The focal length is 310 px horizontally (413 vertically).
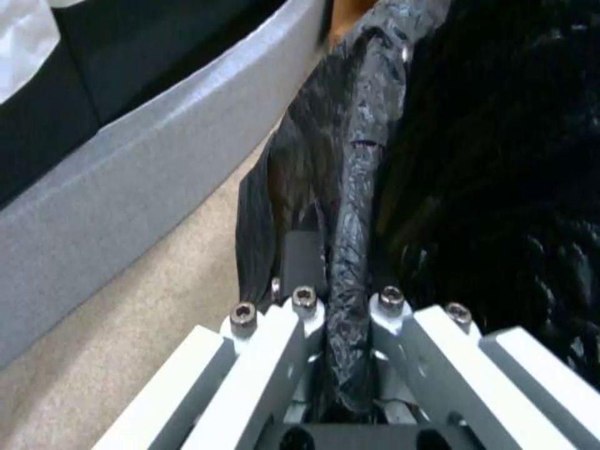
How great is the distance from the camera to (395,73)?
0.381 ft

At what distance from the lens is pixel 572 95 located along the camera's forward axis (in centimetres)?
16.5

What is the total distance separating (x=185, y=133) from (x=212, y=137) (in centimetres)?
6.3

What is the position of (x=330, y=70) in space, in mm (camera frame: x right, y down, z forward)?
(13, -51, 134)

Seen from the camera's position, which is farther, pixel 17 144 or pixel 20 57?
pixel 17 144

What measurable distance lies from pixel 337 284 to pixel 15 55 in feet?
1.109

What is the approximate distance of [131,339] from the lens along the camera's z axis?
474 mm

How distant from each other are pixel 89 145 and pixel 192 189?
18.7cm

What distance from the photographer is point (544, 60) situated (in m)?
0.162

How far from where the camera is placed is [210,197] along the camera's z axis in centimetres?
63.3

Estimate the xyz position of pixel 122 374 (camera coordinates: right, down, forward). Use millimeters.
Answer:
(-261, 166, 446)

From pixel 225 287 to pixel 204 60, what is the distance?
30.1 cm

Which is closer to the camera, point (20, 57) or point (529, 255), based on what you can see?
point (529, 255)

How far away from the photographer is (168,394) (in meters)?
0.066

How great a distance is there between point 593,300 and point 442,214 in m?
0.094

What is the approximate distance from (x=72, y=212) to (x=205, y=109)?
23.3 cm

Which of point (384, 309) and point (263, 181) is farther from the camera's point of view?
point (263, 181)

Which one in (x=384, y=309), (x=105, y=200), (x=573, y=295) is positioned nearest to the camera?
(x=384, y=309)

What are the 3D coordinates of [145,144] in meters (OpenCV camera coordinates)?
(-0.235, -0.092, 0.461)

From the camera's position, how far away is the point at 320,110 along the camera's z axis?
138 millimetres

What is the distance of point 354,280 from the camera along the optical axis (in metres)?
0.095

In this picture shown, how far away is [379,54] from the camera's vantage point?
0.117 metres

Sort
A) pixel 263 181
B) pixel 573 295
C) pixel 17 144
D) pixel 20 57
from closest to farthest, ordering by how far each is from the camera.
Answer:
pixel 263 181 < pixel 573 295 < pixel 20 57 < pixel 17 144
